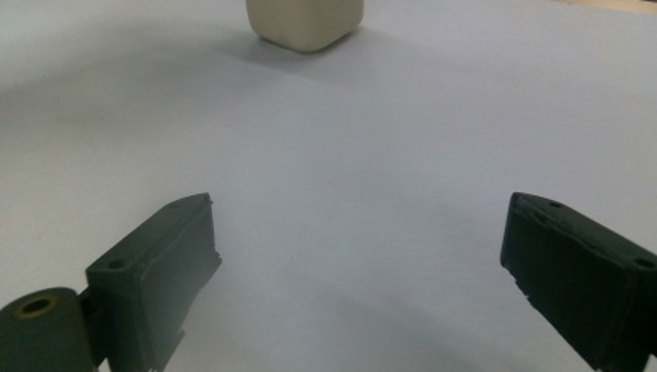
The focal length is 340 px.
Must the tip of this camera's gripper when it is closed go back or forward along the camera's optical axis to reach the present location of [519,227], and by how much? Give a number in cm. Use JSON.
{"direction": "back", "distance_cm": 2.5}

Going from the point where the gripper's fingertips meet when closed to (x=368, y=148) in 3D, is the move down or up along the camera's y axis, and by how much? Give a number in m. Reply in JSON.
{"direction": "up", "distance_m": 0.028}

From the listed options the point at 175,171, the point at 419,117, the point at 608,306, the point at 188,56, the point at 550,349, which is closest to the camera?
the point at 608,306

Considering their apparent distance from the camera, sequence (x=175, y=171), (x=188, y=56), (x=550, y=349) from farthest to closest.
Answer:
(x=188, y=56) → (x=175, y=171) → (x=550, y=349)

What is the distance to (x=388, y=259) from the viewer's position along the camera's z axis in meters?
0.150

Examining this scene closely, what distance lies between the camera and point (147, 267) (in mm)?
62

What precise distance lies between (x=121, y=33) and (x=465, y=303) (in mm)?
369

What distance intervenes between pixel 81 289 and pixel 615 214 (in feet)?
0.804

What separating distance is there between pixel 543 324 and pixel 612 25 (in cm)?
29.5

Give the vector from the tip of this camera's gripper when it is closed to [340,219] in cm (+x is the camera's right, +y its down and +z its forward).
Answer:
(-0.3, 1.0, 5.3)

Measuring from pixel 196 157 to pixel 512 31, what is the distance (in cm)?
27.7

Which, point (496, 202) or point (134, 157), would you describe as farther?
point (134, 157)

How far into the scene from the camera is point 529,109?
21.6 cm

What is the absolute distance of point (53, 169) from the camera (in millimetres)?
198

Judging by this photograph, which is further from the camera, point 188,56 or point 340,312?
point 188,56

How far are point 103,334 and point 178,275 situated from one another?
1.7 cm

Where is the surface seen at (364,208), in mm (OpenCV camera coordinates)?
(18, 12, 169)

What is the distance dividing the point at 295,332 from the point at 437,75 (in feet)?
0.664

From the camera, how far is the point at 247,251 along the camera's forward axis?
15.5cm

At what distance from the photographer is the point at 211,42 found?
0.297 metres

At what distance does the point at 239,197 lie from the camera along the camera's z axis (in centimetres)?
17.7

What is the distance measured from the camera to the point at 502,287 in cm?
13.8

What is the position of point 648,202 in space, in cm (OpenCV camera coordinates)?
(15.6, 0.8, 16.3)

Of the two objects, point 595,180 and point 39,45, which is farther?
point 39,45

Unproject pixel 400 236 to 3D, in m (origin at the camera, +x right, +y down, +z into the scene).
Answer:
(0.034, 0.024, 0.157)

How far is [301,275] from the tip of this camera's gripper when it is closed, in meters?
0.051

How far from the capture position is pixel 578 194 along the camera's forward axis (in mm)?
168
